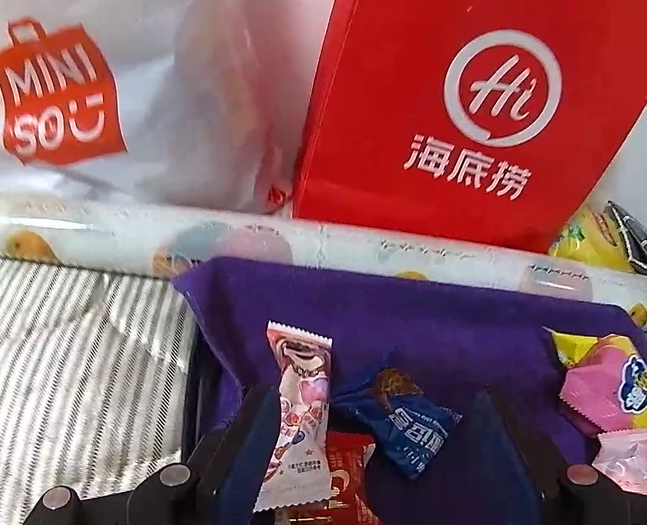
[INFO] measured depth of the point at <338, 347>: 24.1 cm
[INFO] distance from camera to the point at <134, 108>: 20.9 cm
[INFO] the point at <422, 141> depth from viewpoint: 27.5 cm
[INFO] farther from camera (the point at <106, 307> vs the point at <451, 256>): The point at <451, 256>
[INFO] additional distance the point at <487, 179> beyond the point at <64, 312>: 6.9 cm
